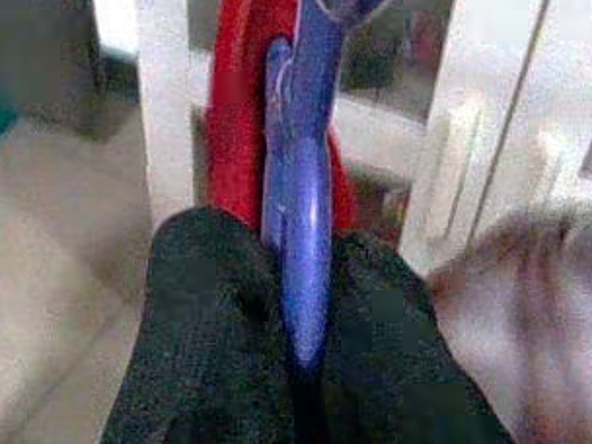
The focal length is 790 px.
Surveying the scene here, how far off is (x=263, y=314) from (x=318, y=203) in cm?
1.3

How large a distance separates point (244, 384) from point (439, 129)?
640 mm

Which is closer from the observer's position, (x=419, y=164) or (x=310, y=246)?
(x=310, y=246)

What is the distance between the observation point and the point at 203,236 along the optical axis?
0.082m

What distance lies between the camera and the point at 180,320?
7.1cm

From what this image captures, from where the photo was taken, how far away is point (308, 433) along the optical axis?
7.2 centimetres

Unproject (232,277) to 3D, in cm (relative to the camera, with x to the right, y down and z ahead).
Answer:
(-0.6, 0.5, 7.6)

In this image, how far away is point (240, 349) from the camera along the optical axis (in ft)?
0.224

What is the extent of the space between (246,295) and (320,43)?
0.024 meters

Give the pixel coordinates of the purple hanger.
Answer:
(324, 102)

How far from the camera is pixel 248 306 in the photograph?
74mm

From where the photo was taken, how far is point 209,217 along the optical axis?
0.086 metres

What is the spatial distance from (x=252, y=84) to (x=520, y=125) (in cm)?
55.7

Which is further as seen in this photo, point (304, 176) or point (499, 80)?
point (499, 80)

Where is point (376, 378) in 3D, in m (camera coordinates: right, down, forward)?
(0.007, 0.013, 0.069)

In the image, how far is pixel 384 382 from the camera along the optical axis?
0.226 ft

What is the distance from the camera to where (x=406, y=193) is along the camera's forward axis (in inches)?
30.81
